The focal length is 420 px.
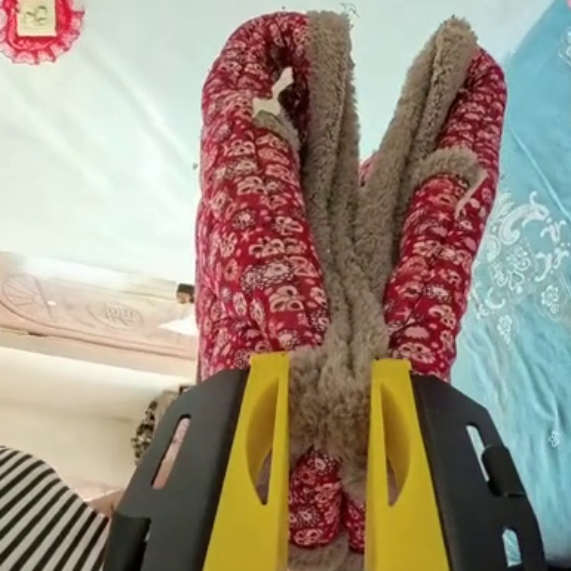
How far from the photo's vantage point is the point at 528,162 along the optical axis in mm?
713

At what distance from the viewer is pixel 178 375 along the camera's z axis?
8.563 ft

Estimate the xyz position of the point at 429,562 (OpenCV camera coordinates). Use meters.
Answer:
(0.024, 0.046, 0.057)

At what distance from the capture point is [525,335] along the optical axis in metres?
0.627

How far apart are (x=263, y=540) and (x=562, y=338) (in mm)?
649

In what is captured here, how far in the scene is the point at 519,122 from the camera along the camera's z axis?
0.758 meters

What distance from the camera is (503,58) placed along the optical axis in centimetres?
85.0

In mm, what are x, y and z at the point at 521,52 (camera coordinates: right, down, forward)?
(512, -559, 793)

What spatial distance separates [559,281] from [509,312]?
12.0cm

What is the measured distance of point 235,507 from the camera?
7.0 cm

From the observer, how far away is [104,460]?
9.916 feet

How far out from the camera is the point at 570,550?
400 millimetres

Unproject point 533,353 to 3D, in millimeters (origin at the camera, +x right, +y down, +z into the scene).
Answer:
(406, 99, 599)

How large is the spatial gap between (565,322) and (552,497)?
0.883 ft

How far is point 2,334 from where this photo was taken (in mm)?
2484

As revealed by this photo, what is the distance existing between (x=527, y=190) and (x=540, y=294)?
8.53 inches
